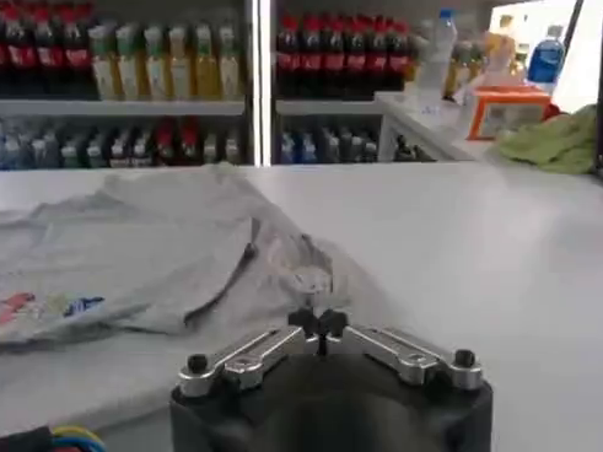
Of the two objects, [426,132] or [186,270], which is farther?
[426,132]

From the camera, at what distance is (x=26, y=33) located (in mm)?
1134

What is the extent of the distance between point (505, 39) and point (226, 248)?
928 mm

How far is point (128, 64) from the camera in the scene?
119.5 cm

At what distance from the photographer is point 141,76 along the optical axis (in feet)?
4.01

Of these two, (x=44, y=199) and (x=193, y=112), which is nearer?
(x=44, y=199)

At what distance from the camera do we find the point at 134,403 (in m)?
0.25

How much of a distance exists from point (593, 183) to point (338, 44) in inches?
34.95

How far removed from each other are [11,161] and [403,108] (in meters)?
1.17

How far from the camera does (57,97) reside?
119.3 centimetres

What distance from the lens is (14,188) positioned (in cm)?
50.7

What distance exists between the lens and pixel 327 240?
0.43 meters

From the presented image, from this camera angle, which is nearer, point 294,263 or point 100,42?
point 294,263

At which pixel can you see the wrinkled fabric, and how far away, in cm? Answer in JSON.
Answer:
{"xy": [310, 276], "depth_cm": 35.6}

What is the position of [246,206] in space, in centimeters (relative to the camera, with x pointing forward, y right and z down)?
(47.7, -6.4, -2.2)

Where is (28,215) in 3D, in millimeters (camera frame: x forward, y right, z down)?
(442, -296, -11)

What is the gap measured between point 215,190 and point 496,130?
578mm

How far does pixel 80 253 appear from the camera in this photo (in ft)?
1.27
